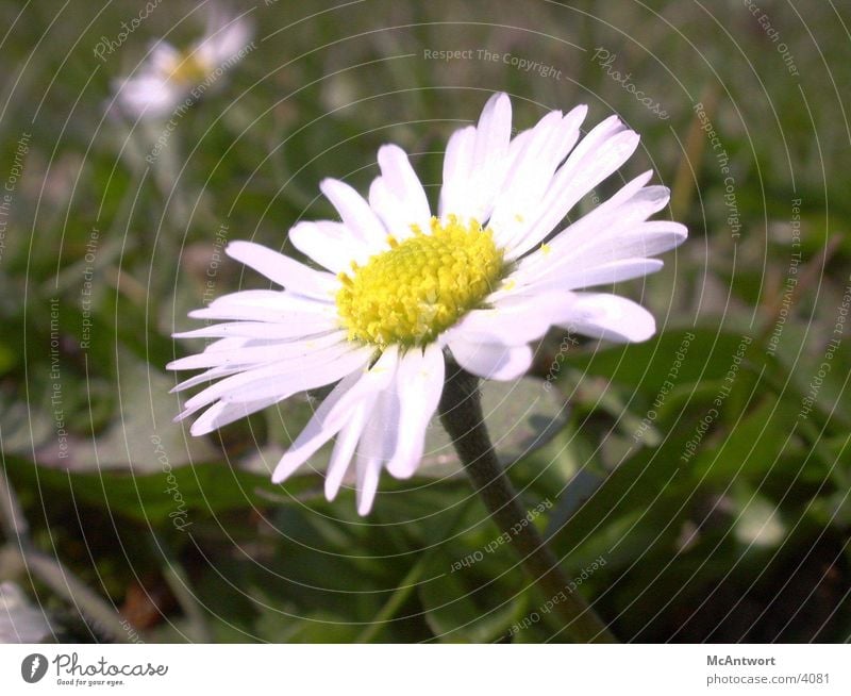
Question: Compute the depth of the daisy flower at x=432, y=290 in camera coordinates.
Answer: 6.3 cm

Question: Compute the depth of the yellow disc floret at x=419, y=284 in camera coordinates.
Answer: 6.4 cm

Question: Compute the depth of the white petal at x=282, y=378 in camera coordinates.
Answer: 6.0 cm

Question: Compute the depth of the green stem at x=509, y=506 in camera coordinates.
Answer: 6.3 cm

Question: Compute the depth of point x=92, y=566 in camera coordinates.
Answer: 8.1 cm

